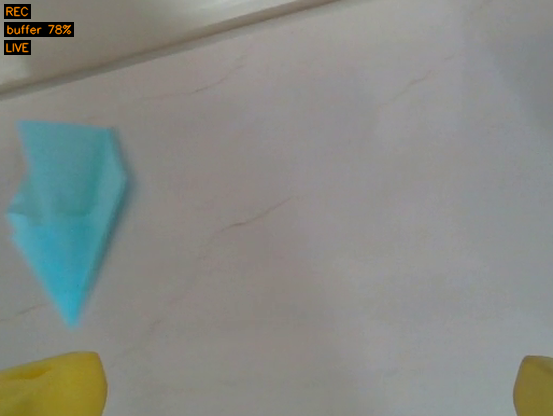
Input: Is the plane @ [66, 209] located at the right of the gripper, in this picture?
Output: No.
